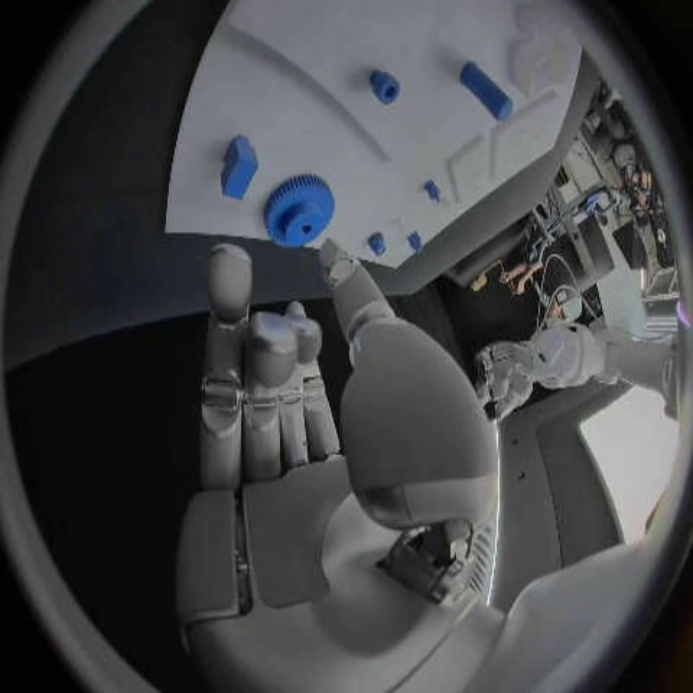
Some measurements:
[request] what depth is the blue gear seen at column 299, row 210 at
(in meters) Tell me briefly.
[reply] Close to 0.128 m.
[request] Can I get the width of the blue gear seen at column 299, row 210 (meters)? Tell me briefly.
[reply] 0.057 m wide.
